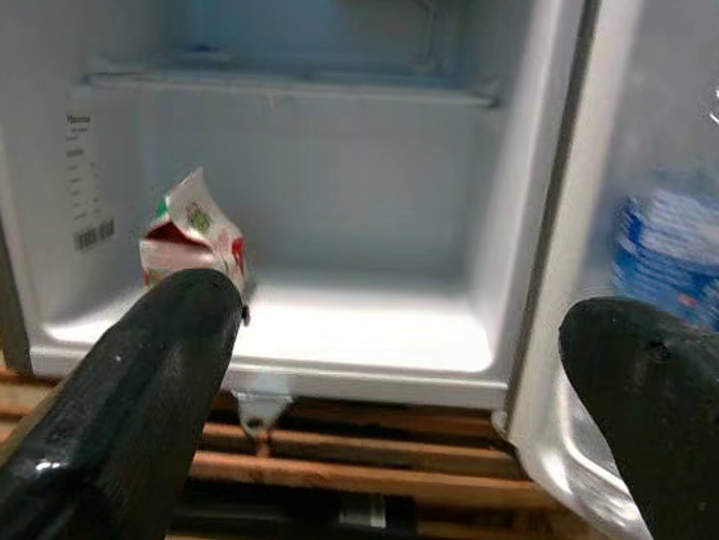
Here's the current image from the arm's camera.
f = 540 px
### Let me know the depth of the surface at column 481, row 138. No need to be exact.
~48 centimeters.

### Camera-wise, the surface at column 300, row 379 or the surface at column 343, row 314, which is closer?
The surface at column 300, row 379.

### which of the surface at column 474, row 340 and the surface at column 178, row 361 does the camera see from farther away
The surface at column 474, row 340.

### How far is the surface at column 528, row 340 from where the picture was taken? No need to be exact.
~35 centimeters.

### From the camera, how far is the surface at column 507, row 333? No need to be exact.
~39 centimeters.

